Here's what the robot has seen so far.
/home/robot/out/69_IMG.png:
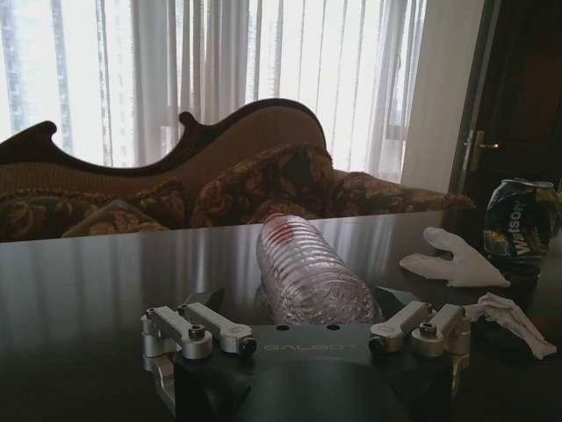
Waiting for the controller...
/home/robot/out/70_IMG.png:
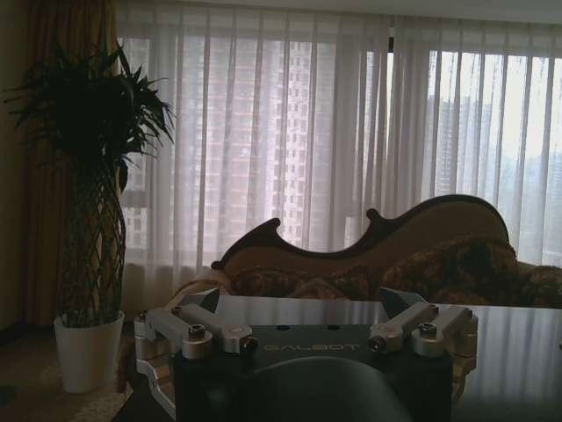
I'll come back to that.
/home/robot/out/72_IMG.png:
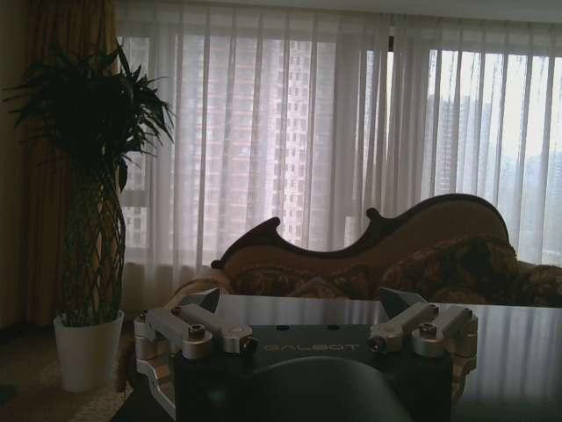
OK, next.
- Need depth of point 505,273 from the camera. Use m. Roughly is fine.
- Depth: 1.7 metres.
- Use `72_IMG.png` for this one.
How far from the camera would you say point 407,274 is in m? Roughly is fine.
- I'd estimate 1.7 metres.
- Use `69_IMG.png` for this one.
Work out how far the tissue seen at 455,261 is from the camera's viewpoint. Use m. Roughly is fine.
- Somewhere near 0.4 metres.
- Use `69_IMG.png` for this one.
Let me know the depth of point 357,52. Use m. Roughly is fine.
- It's roughly 2.6 metres from the lens.
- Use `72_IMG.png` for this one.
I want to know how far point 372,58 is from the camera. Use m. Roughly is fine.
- It's 2.5 metres away.
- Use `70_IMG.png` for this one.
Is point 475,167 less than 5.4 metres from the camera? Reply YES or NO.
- YES
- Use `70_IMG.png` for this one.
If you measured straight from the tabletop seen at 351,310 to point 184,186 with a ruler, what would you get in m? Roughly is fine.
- Looks like 2.1 metres.
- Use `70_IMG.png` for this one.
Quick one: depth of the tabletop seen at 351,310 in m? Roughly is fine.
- Estimated at 0.6 metres.
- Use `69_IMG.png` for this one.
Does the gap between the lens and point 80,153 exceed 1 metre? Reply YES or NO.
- YES
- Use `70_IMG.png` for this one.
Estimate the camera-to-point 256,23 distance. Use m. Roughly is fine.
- Depth: 2.4 metres.
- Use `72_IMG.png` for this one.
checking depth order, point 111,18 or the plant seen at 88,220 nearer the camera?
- The plant seen at 88,220 is nearer.
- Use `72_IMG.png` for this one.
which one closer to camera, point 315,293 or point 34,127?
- Point 315,293, by the look of it.
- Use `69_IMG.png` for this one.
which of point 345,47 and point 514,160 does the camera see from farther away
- My answer is point 345,47.
